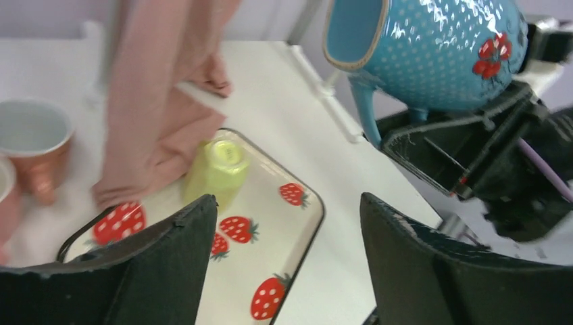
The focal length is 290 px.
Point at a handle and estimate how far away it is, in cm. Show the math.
Location: (40, 172)
Endpoints: (38, 165), (44, 205)
Span in pixels = √((44 - 38)² + (205 - 165)²) = 40 px
True span ≈ 4.3 cm
Depth = focal length · true span / span in pixels = 290 · 4.3 / 40 = 31.2 cm
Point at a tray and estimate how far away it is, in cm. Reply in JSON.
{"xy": [255, 262], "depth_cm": 44.2}
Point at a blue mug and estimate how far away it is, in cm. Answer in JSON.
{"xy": [432, 51], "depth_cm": 15.4}
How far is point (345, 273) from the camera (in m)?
0.507
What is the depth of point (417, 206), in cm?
72.8
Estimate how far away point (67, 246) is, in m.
0.335
